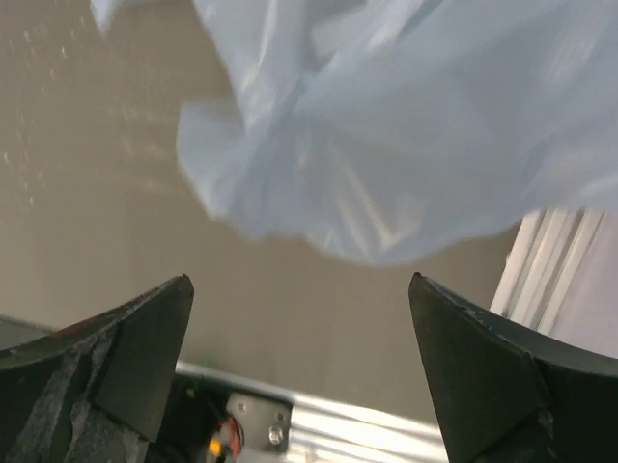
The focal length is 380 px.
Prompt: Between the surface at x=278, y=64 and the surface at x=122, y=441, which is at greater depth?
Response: The surface at x=278, y=64.

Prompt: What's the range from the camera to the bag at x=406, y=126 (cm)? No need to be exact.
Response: 26 cm.

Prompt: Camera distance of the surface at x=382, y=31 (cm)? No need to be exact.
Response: 24 cm.

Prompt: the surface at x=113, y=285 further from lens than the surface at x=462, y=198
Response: Yes.

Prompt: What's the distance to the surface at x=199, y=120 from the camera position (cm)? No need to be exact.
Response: 28 cm.

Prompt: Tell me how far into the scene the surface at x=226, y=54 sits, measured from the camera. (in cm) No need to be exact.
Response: 26 cm.

